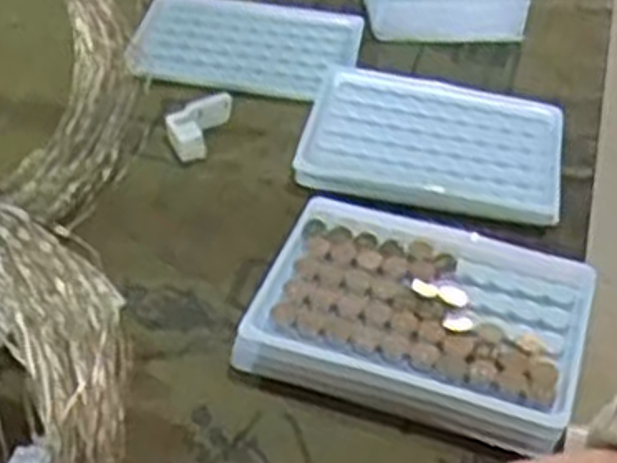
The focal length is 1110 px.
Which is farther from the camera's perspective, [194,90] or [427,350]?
[194,90]

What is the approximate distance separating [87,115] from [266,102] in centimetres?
12.5

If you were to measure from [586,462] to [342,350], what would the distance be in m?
0.132

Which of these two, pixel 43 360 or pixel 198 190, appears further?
pixel 198 190

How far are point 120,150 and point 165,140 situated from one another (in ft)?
0.135

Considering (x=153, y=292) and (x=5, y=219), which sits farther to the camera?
(x=153, y=292)

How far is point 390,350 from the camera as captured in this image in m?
0.434

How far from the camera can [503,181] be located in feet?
1.813

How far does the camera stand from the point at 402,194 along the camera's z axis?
0.545 m

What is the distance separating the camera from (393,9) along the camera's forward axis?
26.57 inches

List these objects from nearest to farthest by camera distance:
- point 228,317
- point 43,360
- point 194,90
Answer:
point 43,360
point 228,317
point 194,90

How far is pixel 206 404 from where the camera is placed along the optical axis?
44.0 cm

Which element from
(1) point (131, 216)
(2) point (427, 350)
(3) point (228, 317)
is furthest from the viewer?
(1) point (131, 216)

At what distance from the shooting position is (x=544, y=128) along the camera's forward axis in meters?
0.589

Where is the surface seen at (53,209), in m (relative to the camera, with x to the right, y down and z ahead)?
(-0.115, -0.010, 0.506)

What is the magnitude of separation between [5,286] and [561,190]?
11.76 inches

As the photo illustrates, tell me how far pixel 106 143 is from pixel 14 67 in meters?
0.119

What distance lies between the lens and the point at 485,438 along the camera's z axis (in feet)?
1.387

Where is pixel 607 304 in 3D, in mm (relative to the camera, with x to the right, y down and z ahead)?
(456, 111, 1695)

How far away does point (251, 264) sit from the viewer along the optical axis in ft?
1.674

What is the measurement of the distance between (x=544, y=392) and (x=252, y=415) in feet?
0.369

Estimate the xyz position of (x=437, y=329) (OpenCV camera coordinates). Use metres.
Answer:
(0.051, 0.039, 0.442)

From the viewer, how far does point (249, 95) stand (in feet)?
2.044
